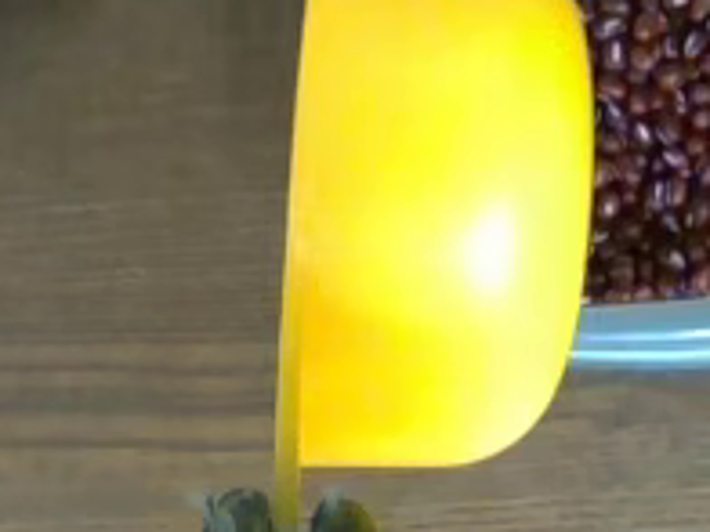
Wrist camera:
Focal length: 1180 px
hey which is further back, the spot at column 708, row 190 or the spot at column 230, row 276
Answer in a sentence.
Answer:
The spot at column 230, row 276 lies farther out.
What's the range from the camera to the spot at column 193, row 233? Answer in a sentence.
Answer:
Its depth is about 0.330 m.
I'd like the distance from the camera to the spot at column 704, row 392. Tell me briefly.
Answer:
Around 0.316 m.
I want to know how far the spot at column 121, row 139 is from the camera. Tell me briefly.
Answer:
Looks like 0.334 m.
